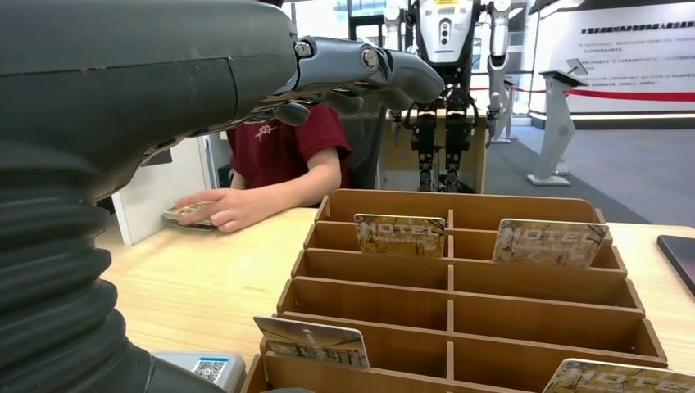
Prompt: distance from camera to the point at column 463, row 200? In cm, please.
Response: 23.3 cm

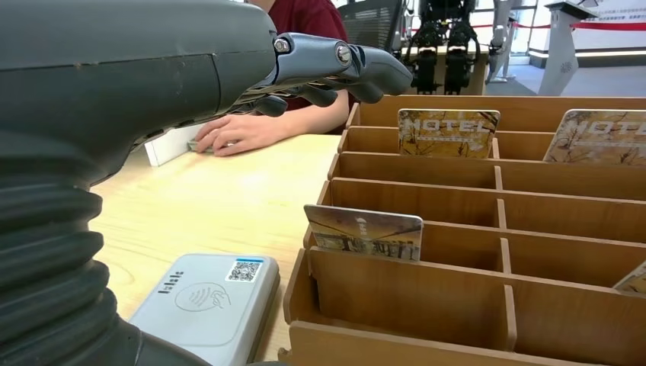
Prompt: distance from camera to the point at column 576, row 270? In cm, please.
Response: 14.8 cm

